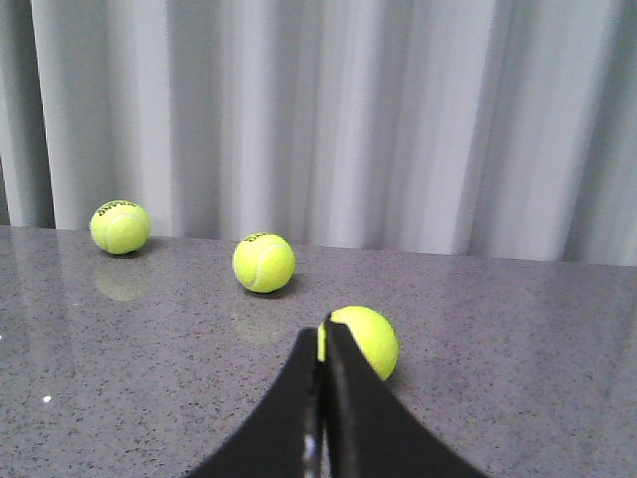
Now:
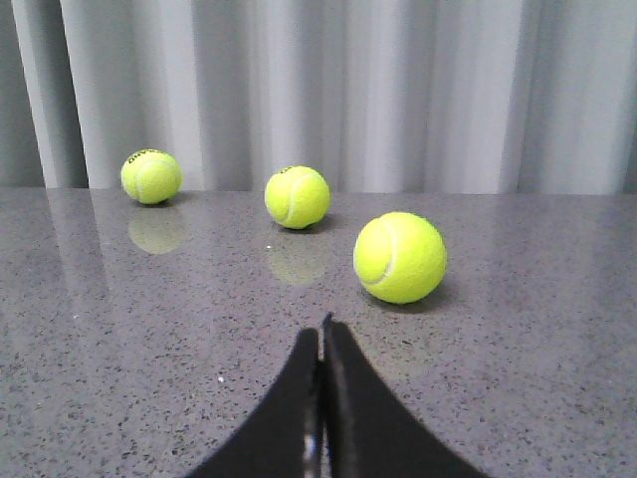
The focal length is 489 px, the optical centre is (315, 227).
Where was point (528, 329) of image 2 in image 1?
[465, 423]
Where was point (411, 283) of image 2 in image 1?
hidden
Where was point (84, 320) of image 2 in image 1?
[55, 403]
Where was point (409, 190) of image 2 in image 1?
[369, 246]
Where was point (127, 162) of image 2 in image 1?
[97, 214]
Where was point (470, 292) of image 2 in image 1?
[418, 377]
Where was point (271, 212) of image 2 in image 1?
[238, 277]
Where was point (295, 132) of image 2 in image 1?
[264, 187]
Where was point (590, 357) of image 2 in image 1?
[516, 456]
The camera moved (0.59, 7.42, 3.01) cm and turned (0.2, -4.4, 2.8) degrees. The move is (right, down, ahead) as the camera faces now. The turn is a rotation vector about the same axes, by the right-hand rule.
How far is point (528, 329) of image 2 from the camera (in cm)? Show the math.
Same point in image 1: (465, 423)
Lens distortion: small
With the camera's turn undone = (465, 423) rotated by (-0.2, 4.4, -2.8) degrees = (517, 422)
Disparity in y = 422 - 329 = 93 px
Pixels from centre = 422 - 227 = 195 px
Depth = (focal length · move down - pixels from centre · move ahead) / disparity = (489 · 7.42 - 195 · 3.01) / 93 = (3628.38 - 586.95) / 93 = 3041.43 / 93 = 32.7 cm
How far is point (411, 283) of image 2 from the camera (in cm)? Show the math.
Same point in image 1: hidden, so can't triangulate
Estimated depth ≈ 33.7 cm
